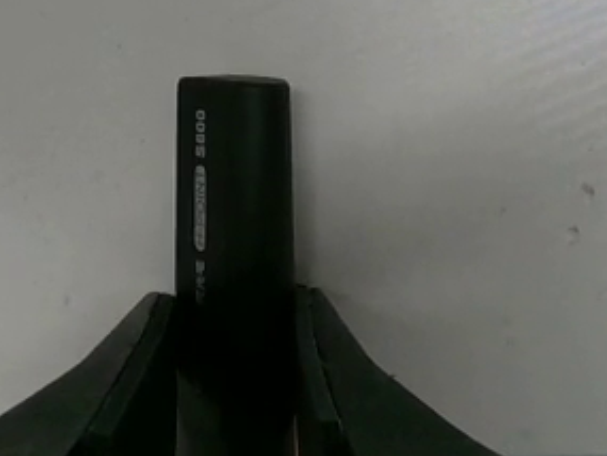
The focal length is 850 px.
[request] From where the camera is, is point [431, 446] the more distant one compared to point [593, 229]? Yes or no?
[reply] no
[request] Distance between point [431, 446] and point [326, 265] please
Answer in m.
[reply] 0.072
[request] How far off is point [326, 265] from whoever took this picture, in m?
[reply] 0.151
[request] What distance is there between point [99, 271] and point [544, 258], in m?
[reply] 0.082
